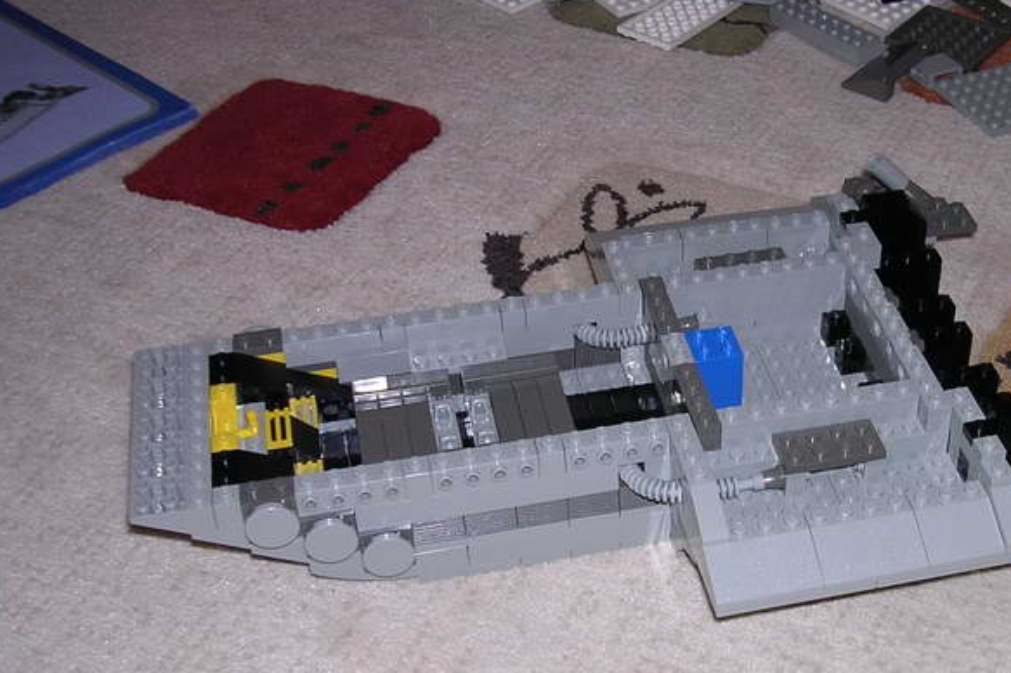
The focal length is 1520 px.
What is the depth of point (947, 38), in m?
0.76
